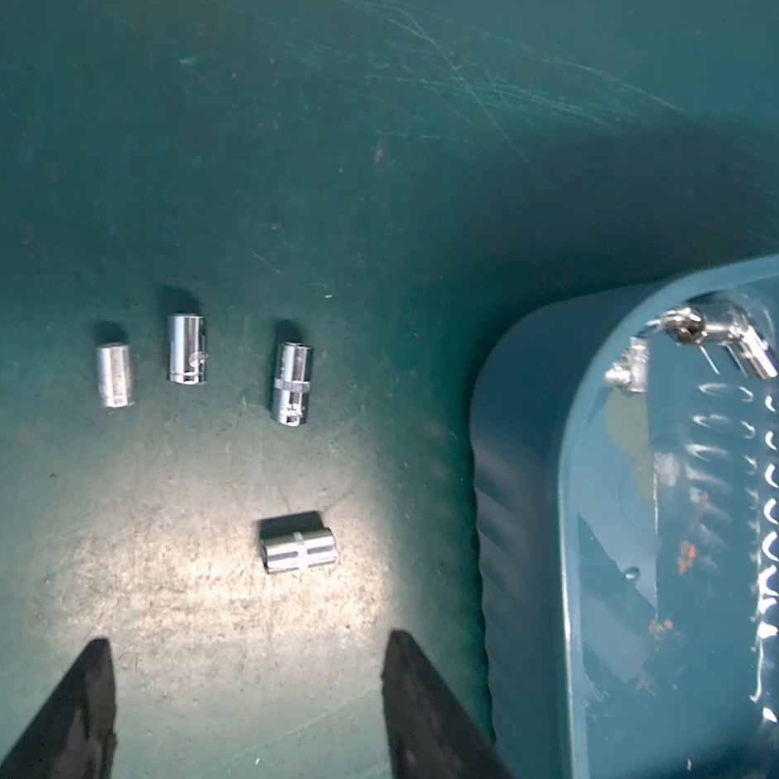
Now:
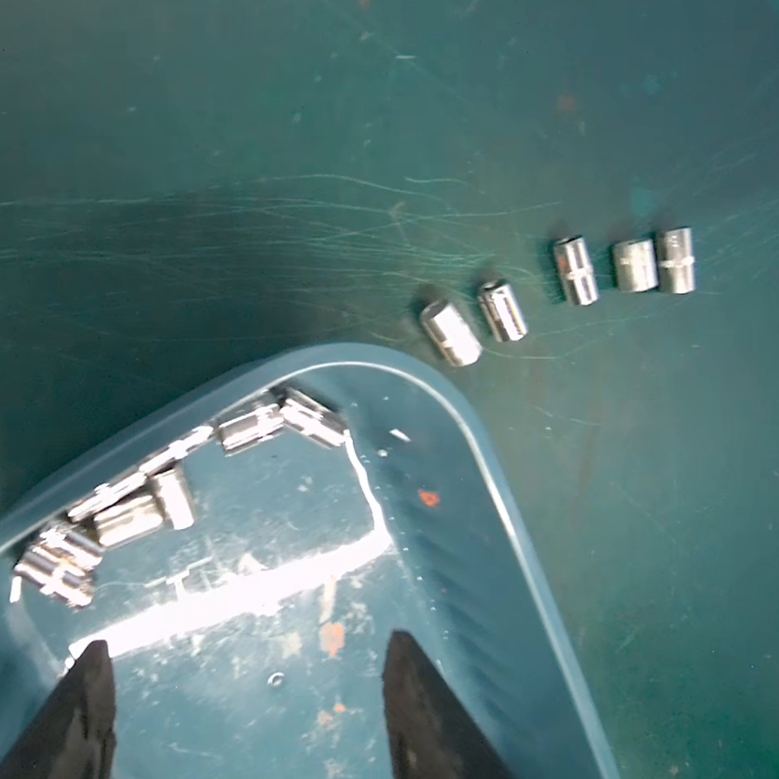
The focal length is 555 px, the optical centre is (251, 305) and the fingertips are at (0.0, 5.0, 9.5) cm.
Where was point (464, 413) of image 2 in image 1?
out of view
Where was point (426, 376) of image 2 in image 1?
out of view
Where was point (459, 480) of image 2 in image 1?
out of view
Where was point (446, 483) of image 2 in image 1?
out of view
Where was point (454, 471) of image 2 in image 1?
out of view
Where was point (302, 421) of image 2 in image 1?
[752, 343]
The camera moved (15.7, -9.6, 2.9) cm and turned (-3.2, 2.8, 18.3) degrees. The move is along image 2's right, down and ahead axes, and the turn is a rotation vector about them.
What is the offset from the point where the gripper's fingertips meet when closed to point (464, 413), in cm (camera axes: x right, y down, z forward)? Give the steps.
In image 1: out of view, so can't triangulate
Depth by eye: about 14.7 cm
Right of the camera: about 5.6 cm
Down from the camera: about 2.7 cm
Offset = (right, down, depth) - fingertips = (5.6, 2.7, 14.7) - (0.0, 5.0, 9.5) = (5.6, -2.3, 5.2) cm
Between the fingers? no
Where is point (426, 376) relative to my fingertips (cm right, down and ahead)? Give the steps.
In image 1: out of view, so can't triangulate
Depth by eye: about 14.4 cm
Right of the camera = (x - centre x) * depth / focal length = (426 - 251) * 14.4 / 555 = 4.5 cm
Down from the camera = (y - centre y) * depth / focal length = (376 - 305) * 14.4 / 555 = 1.8 cm
Offset = (right, down, depth) - fingertips = (4.5, 1.8, 14.4) - (0.0, 5.0, 9.5) = (4.5, -3.2, 4.9) cm
Between the fingers? no
